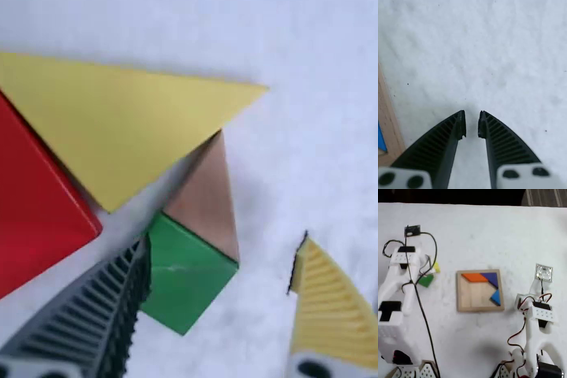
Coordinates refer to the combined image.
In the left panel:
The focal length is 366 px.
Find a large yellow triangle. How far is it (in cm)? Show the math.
Pixel: (108, 126)
Opposite edges: (101, 206), (119, 66)
Size in pixels = sqrt((119 - 101)**2 + (206 - 66)**2) = 141 px
Actual size ~ 4.7 cm
Depth = focal length * actual size / size in pixels = 366 * 4.7 / 141 = 12.2 cm
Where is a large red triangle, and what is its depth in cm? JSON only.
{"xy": [11, 199], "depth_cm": 12.5}
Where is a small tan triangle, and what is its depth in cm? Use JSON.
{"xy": [204, 197], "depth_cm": 12.5}
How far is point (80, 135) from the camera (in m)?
0.121
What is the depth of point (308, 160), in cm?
13.5
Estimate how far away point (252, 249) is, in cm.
14.2
